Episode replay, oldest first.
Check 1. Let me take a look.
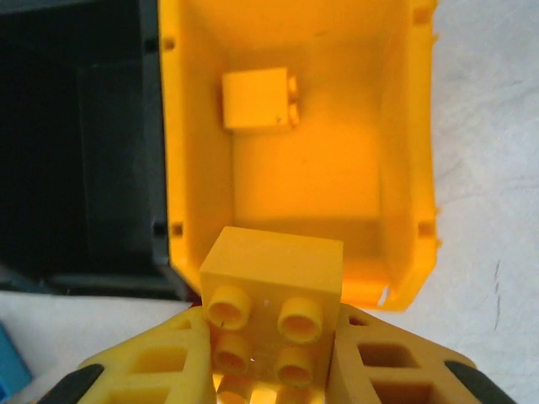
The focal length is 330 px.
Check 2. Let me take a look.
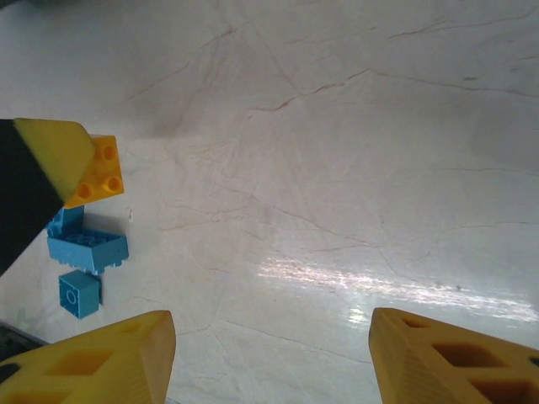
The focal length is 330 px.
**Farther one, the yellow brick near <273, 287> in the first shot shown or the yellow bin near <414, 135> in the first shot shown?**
yellow bin

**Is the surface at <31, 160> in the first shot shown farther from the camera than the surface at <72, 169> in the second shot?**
Yes.

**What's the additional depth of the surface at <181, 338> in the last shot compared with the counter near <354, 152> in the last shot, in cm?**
9.7

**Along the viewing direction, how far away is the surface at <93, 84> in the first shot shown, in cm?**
24.8

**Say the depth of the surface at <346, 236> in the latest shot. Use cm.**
17.5

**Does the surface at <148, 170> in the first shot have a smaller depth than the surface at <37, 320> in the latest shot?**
Yes.

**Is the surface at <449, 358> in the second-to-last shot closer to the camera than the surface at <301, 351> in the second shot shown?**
Yes.

